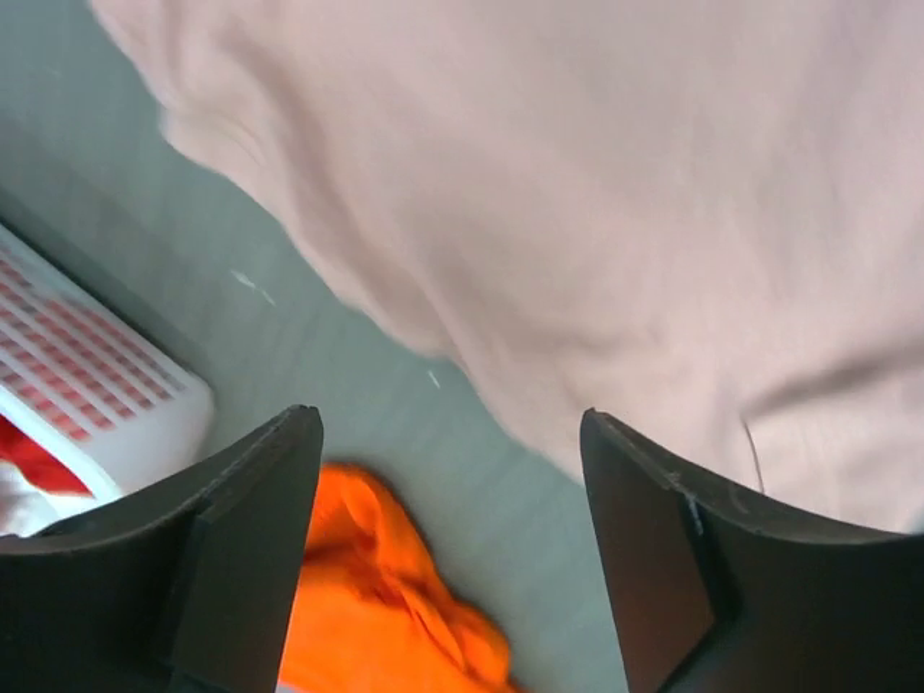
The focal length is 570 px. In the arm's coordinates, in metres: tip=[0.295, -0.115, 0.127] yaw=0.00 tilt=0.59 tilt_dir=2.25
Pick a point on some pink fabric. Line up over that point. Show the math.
Pink fabric: at (640, 210)
Spot straight below the gripper: (554, 293)
Error right in the image ≈ 0.031 m
Error up in the image ≈ 0.038 m
Image right, in the arm's axes = (cos(yaw), sin(yaw)) = (cos(0.00), sin(0.00)) = (1.000, 0.000)
Image up, in the arm's axes = (-sin(yaw), cos(yaw)) = (0.000, 1.000)
Move = error right * image right + error up * image up = 0.031 * (1.000, 0.000) + 0.038 * (0.000, 1.000) = (0.031, 0.038) m
Goal = tip + move = (0.295, -0.115) + (0.031, 0.038) = (0.326, -0.077) m
Length of the move = sqrt(0.031^2 + 0.038^2) = 0.049 m
Lined up before moving (within 0.02 m)? 0.049 >= 0.02, so no
